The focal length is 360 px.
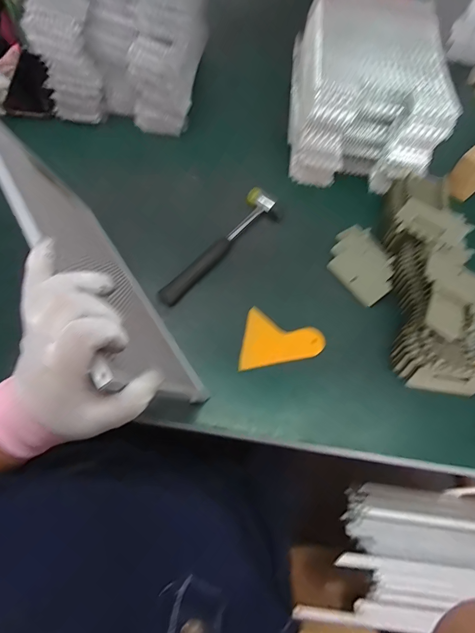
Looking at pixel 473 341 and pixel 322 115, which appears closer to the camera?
pixel 473 341

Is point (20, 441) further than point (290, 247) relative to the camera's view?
No

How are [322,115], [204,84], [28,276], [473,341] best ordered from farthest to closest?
[204,84] → [322,115] → [473,341] → [28,276]

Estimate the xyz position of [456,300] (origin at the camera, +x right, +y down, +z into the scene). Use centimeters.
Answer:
(26.8, -2.0, 44.3)

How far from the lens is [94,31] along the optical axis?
0.52m

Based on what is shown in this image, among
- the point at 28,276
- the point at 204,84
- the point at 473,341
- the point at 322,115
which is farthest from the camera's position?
the point at 204,84

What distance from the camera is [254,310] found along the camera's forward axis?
483 mm

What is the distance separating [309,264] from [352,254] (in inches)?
3.02

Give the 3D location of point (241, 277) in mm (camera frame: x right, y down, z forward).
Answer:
(6, -61, 566)

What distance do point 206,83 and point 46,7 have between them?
44.8cm

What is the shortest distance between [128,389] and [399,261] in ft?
1.37

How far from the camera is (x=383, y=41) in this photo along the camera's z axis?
1.873 feet

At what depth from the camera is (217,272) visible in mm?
551

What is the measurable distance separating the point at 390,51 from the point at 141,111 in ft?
1.32

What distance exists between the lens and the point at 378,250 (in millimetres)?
524

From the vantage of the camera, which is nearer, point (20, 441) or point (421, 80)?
point (20, 441)

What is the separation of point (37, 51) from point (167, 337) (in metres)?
0.46

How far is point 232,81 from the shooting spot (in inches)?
35.19

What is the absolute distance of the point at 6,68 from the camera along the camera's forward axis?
660 mm

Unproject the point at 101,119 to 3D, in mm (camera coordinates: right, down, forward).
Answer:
(-237, -343, 631)

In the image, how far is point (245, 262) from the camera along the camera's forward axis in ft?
1.85

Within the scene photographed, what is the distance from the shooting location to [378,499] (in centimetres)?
51.9

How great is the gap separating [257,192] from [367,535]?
1.712 ft
